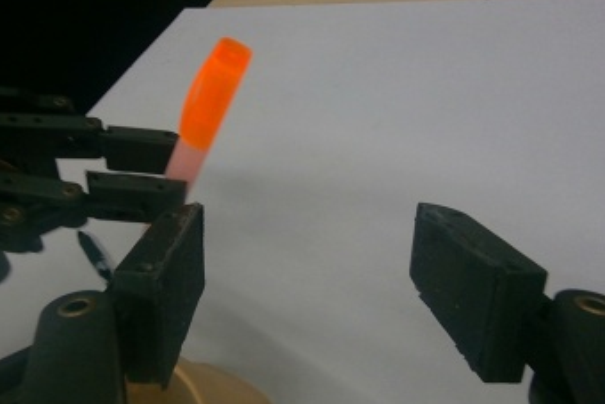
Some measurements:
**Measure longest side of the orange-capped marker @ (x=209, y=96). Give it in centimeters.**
6.3 centimetres.

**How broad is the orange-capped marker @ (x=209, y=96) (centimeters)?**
1.5 centimetres.

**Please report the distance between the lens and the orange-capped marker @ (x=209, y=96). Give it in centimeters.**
15.0 centimetres.

